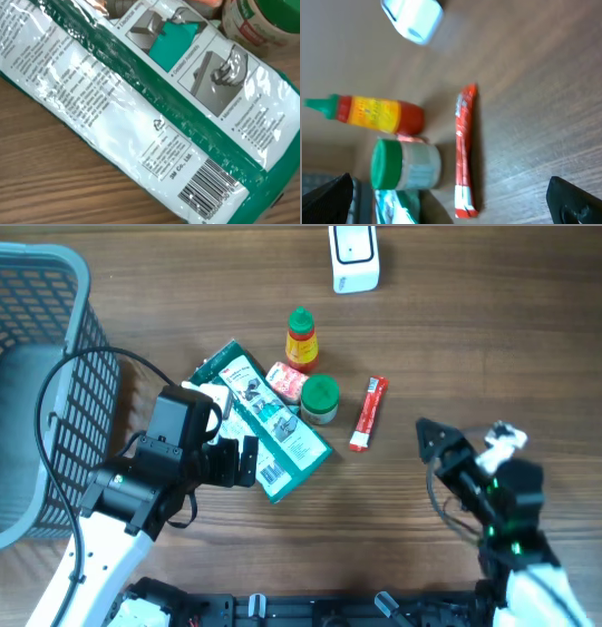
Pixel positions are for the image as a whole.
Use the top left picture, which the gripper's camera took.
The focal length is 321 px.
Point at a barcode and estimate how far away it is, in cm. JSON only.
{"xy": [211, 188], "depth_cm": 23.1}
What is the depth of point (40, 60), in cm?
21.9
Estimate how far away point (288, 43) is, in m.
0.239
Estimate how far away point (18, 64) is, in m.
0.221
